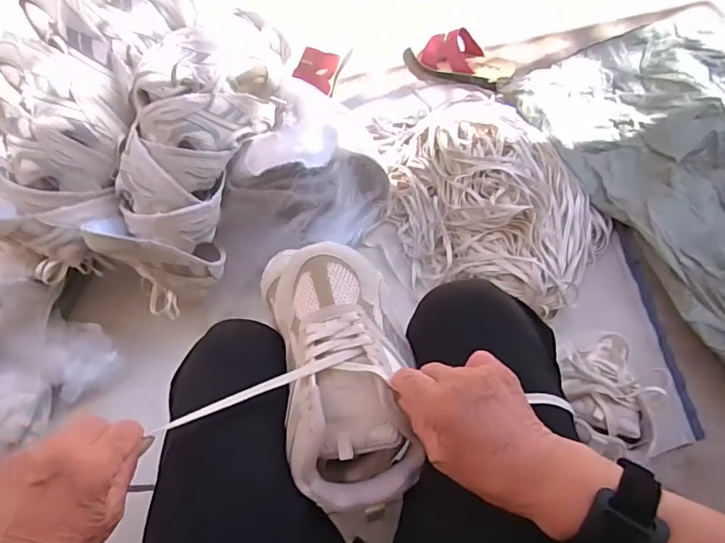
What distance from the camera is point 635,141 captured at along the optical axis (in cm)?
100.4

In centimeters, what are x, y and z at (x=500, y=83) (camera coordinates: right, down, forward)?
(28.6, -39.1, 106.0)

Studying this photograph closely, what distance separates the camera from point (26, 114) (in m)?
0.689

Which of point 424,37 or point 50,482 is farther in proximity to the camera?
point 424,37

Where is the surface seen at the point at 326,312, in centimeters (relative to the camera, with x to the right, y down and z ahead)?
(-3.0, 3.4, 42.9)

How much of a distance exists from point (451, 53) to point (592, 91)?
0.309m

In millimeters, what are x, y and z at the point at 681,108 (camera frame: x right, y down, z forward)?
(618, -317, 988)

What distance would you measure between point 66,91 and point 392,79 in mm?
656

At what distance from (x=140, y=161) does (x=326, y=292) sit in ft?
1.387

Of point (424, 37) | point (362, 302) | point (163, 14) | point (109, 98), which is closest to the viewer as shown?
point (362, 302)

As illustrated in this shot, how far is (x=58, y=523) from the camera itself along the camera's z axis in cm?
29.0

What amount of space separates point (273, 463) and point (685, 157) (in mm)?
920

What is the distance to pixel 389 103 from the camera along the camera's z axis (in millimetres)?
1100

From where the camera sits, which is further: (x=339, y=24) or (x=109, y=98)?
(x=339, y=24)

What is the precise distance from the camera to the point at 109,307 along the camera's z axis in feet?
2.809

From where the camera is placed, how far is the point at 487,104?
1.013m

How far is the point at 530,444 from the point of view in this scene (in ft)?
0.989

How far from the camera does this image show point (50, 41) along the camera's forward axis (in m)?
0.708

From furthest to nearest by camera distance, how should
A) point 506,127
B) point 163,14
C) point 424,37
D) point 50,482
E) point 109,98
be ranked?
point 424,37 > point 506,127 > point 163,14 > point 109,98 > point 50,482

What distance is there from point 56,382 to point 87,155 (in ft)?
1.183

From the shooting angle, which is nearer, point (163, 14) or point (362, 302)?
point (362, 302)

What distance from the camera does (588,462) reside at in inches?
11.66

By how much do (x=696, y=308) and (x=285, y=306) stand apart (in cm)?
70.8
